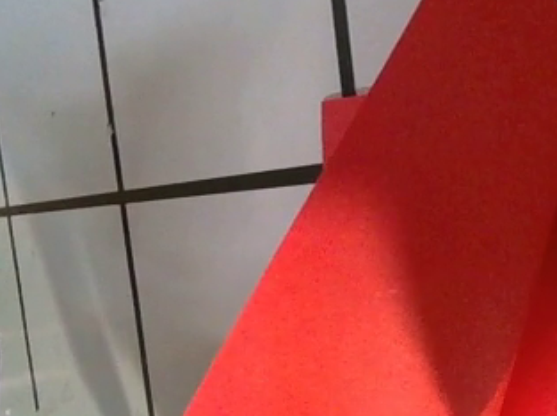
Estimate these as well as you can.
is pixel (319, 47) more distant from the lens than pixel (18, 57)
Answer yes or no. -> no
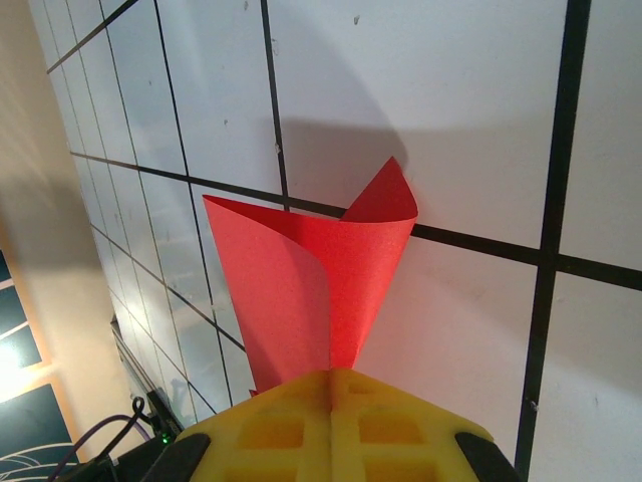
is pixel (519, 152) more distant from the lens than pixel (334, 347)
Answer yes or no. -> no
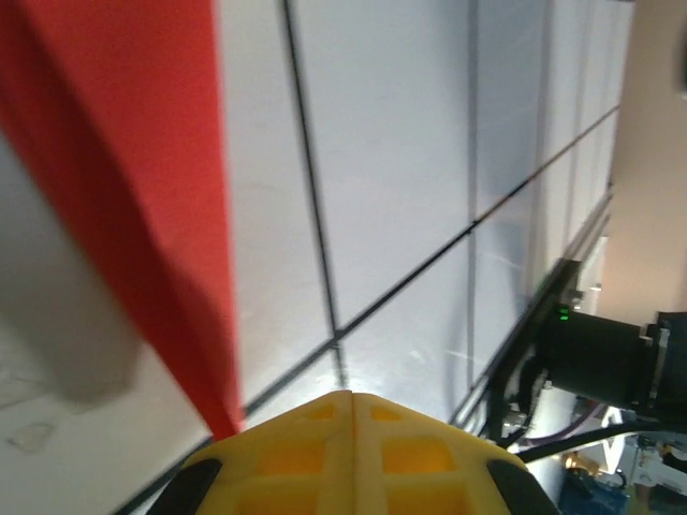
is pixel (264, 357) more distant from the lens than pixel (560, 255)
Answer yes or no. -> no
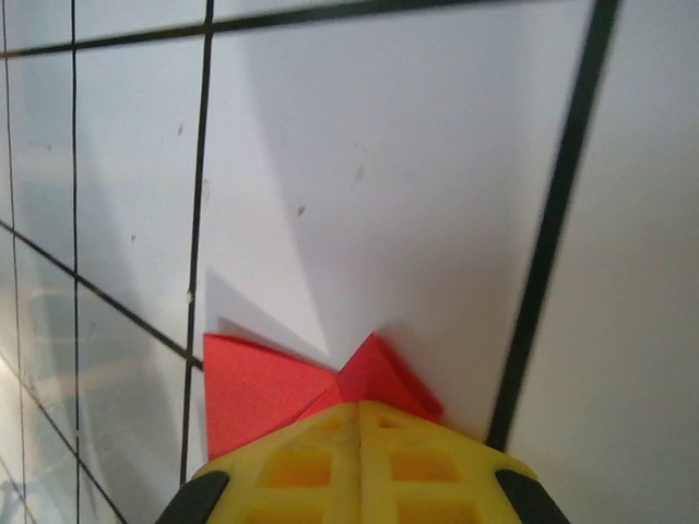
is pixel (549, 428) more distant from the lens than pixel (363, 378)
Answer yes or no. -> no
